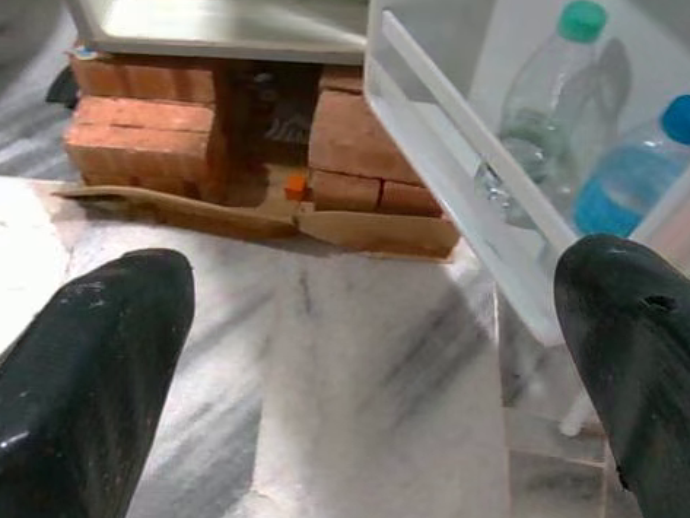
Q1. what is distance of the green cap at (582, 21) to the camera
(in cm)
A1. 38 centimetres

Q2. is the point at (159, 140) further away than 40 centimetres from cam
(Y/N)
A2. Y

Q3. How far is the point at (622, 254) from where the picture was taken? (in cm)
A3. 9 centimetres

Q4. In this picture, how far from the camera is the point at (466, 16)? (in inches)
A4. 21 inches

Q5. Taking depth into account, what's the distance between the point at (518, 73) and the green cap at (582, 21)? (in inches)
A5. 3 inches

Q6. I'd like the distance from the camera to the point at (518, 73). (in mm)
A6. 469 millimetres

